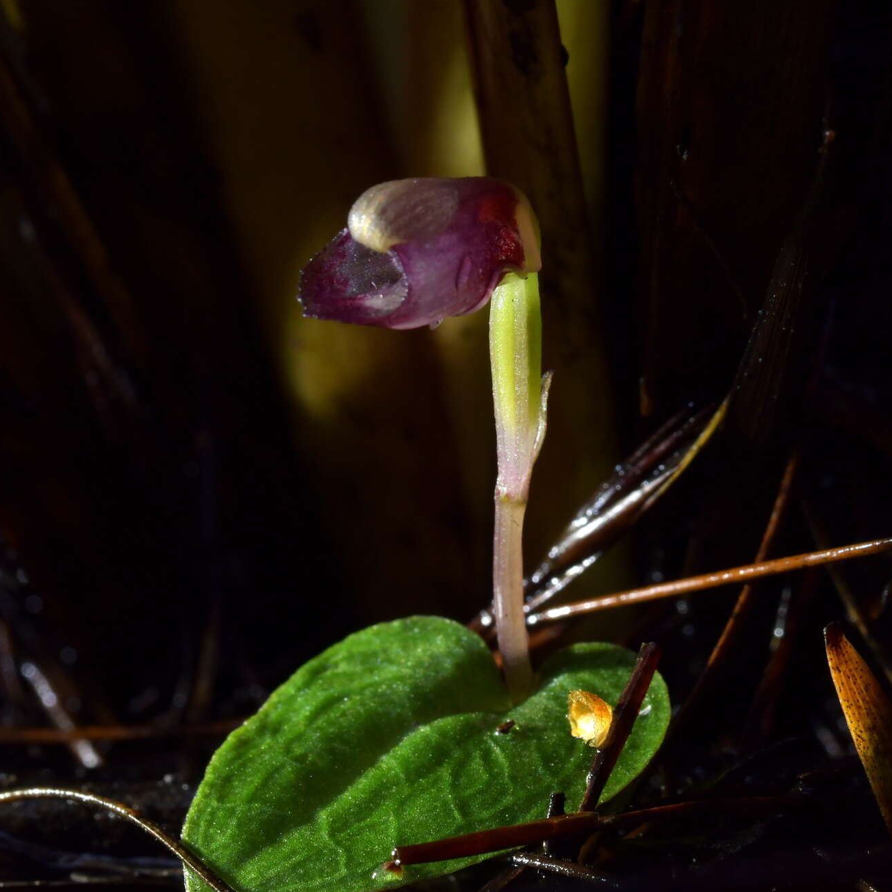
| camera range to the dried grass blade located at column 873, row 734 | 6 centimeters |
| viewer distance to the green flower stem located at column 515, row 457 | 7 centimeters |
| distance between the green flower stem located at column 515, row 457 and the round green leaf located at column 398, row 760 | 2 centimeters |
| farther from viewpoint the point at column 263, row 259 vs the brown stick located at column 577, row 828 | the point at column 263, row 259 |
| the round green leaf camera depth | 6 centimeters |
